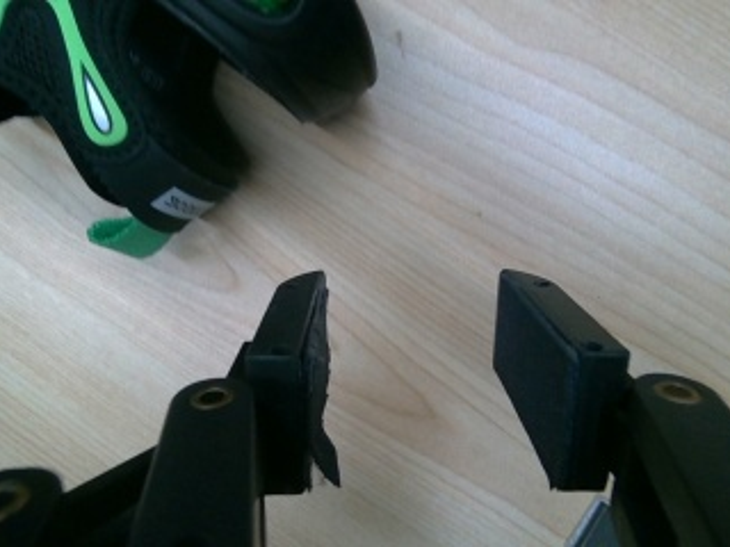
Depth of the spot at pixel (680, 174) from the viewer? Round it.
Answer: 16 cm
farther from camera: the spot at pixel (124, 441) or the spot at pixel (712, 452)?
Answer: the spot at pixel (124, 441)
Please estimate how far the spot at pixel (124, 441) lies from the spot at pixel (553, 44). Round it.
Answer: 20 cm
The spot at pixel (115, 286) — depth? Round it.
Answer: 17 cm
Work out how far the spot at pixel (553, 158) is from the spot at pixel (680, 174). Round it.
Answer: 4 cm
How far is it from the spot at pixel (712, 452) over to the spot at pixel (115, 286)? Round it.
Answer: 18 cm
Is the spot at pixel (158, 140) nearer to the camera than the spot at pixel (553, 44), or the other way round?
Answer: the spot at pixel (158, 140)
